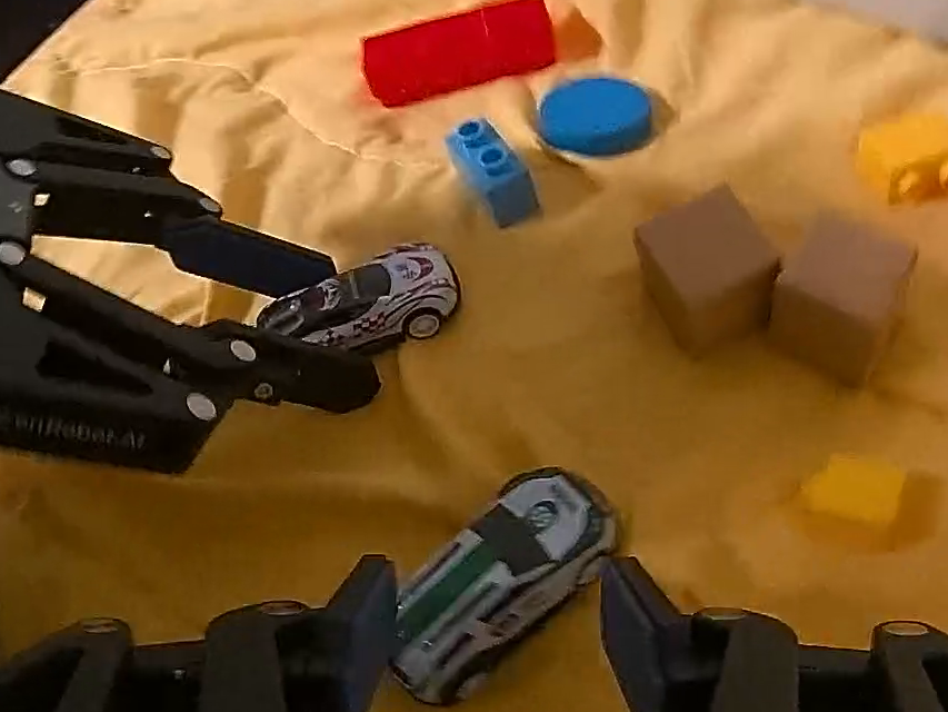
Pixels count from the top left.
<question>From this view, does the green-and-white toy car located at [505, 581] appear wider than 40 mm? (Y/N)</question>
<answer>N</answer>
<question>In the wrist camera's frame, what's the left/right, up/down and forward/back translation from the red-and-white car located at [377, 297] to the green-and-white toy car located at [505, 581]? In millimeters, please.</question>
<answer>Right by 36 mm / down by 65 mm / back by 60 mm</answer>
